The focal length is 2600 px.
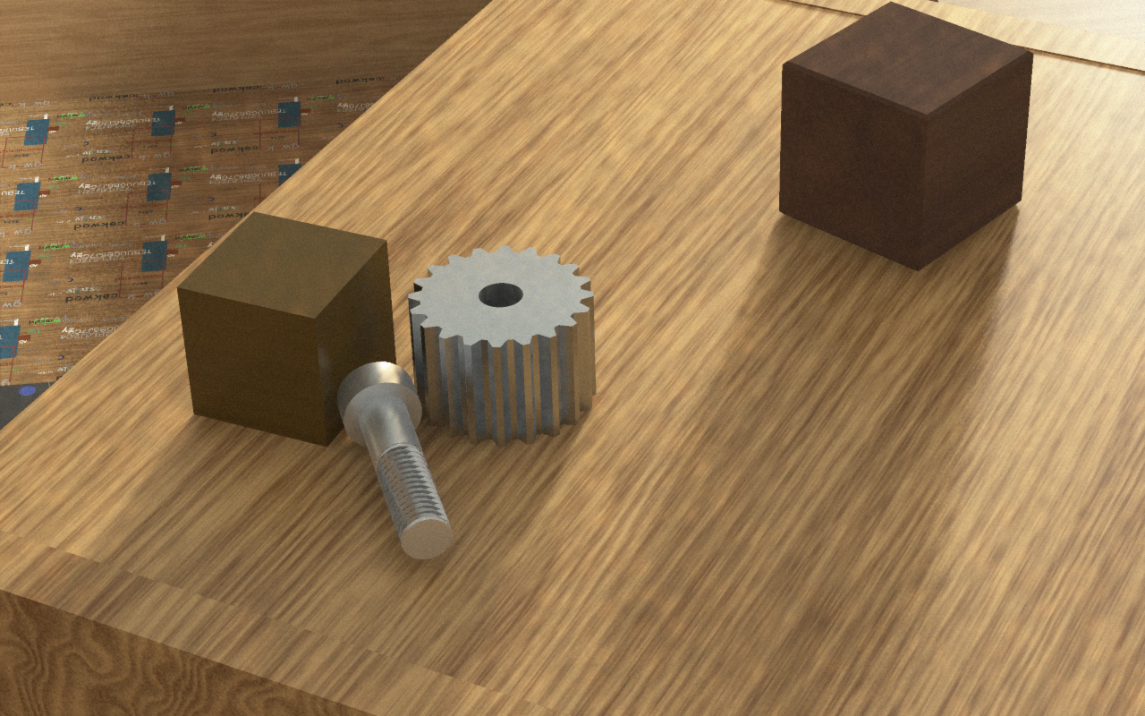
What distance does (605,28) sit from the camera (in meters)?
0.654

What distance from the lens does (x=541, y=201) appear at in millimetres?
585

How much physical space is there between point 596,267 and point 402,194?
5.4 cm

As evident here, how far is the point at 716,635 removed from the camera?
460mm

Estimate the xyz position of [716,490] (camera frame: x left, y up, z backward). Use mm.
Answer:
(-27, -25, -495)

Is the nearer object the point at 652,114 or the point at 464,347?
the point at 464,347

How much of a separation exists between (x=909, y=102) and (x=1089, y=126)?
0.084 m

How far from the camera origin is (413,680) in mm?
452

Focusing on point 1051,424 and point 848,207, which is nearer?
point 1051,424

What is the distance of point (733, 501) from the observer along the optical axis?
49.2 centimetres

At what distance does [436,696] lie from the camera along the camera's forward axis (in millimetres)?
448

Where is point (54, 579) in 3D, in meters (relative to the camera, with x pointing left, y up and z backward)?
(0.095, -0.041, -0.477)

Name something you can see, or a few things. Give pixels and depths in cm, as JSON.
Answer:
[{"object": "gear", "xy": [503, 345], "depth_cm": 49.6}]

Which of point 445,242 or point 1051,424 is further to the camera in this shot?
point 445,242

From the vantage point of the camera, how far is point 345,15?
3290mm

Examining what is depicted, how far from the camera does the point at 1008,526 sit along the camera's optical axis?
1.587 ft

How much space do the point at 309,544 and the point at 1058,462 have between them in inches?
5.68

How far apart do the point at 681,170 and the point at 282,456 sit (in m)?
0.135
